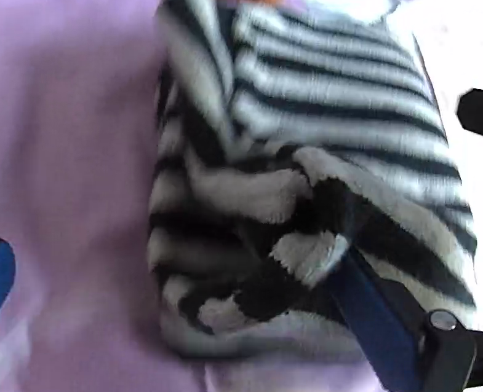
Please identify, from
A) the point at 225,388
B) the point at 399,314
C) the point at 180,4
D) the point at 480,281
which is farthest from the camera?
the point at 480,281

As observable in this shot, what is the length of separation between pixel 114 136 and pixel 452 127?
314 mm

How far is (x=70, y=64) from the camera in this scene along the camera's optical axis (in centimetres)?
20.6

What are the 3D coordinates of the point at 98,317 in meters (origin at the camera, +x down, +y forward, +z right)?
(0.060, 0.166, -0.065)

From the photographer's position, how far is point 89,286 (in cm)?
17.0

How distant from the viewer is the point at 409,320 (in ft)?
0.24

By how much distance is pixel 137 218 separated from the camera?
7.48 inches

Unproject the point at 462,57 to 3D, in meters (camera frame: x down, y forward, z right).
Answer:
(-0.138, 0.349, 0.254)

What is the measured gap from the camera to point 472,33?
38.5cm

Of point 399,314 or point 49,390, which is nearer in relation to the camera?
point 399,314

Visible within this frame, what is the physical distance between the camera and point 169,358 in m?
0.17

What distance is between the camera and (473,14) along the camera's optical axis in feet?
1.34

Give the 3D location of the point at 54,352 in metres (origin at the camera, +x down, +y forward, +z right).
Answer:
(0.077, 0.151, -0.083)

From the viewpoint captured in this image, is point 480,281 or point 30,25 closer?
point 30,25

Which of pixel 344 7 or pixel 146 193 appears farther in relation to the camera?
pixel 344 7

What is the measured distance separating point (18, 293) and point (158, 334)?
0.07 meters

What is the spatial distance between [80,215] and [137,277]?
0.04 metres

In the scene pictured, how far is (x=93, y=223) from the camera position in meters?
0.18

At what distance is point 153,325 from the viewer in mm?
175

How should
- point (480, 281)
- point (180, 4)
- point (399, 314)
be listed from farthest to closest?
point (480, 281), point (180, 4), point (399, 314)

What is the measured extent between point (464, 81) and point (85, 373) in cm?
40.3

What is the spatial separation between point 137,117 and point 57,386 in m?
0.15
